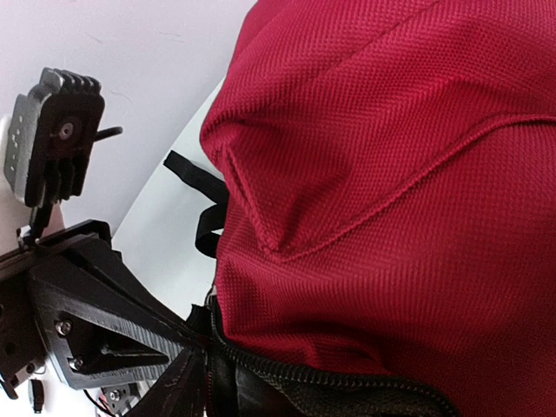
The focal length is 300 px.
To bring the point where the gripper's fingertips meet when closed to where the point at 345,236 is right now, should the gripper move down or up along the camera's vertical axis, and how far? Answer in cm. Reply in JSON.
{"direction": "up", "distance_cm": 4.4}

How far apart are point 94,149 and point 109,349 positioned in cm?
36.0

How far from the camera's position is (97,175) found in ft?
1.344

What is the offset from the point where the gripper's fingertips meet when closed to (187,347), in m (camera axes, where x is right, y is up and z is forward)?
(-0.033, 0.001, 0.005)

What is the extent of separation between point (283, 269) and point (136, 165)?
0.430 metres

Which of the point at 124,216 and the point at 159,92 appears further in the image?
the point at 124,216

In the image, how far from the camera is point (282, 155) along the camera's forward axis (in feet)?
0.272

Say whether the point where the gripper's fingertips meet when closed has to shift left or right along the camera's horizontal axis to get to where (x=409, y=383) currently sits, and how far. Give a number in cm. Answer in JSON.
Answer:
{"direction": "right", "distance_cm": 3.0}

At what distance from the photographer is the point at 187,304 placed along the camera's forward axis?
0.298m

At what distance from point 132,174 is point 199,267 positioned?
232mm

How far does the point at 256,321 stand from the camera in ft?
0.273

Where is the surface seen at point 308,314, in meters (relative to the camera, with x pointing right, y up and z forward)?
(0.010, -0.029, 0.078)

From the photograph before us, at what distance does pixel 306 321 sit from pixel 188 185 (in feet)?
1.036

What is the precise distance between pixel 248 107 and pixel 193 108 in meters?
0.405

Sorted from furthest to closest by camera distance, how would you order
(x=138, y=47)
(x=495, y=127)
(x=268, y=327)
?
1. (x=138, y=47)
2. (x=268, y=327)
3. (x=495, y=127)

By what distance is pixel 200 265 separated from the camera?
12.07 inches

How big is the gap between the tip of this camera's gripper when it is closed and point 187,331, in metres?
0.036

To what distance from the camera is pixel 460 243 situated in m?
0.061

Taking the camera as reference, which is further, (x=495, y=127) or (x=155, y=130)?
(x=155, y=130)

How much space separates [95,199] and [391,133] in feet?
1.563

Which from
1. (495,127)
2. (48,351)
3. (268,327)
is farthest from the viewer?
(48,351)

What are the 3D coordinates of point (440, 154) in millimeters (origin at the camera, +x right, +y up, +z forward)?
(40, 13, 62)

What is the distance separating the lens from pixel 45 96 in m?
0.081

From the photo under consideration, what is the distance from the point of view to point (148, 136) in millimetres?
427

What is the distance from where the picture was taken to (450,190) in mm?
62

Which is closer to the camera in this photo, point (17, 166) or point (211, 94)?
point (17, 166)

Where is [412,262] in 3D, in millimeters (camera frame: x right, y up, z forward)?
(33, -13, 65)
